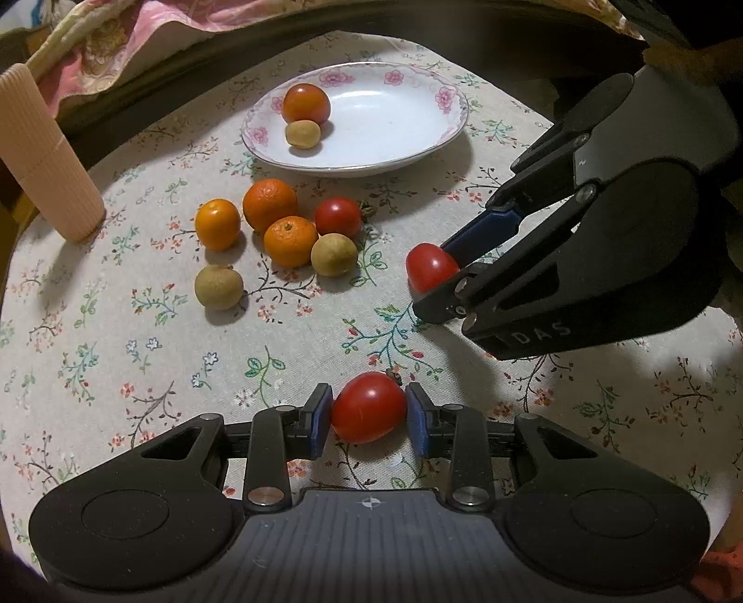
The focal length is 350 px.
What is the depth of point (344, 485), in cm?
14.9
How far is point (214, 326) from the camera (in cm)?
19.2
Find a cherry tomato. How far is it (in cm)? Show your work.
Location: (336, 214)
Opposite edges: (315, 214), (361, 219)
Size in the image = sqrt((361 - 315)^2 + (219 - 214)^2) = 46 px
Actual size: about 2.8 cm
Distance from the camera = focal length * actual size / size in the image = 350 * 2.8 / 46 = 21.3 cm
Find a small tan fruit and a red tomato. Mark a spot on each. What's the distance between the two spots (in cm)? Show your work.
Small tan fruit: at (334, 252), depth: about 18.6 cm
Red tomato: at (367, 409), depth: about 14.1 cm
Offset in the image plane: about 7.5 cm
Depth offset = 18.6 - 14.1 = 4.5 cm
Total distance = sqrt(offset in the image plane^2 + depth offset^2) = sqrt(7.5^2 + 4.5^2) = 8.7 cm
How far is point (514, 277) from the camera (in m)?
0.110
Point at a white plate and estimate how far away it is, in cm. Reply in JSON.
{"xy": [393, 114], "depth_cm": 27.1}
